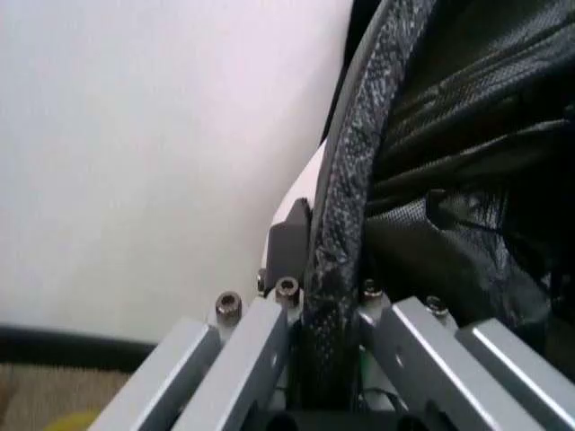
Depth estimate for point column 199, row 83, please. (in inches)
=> 12.7 inches
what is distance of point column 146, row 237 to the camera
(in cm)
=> 38.2 centimetres
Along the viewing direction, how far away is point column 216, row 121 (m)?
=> 0.342 metres
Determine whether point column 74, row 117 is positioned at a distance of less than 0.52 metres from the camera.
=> yes
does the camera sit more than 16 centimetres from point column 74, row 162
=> yes
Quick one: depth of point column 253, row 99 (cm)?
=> 33.9 centimetres
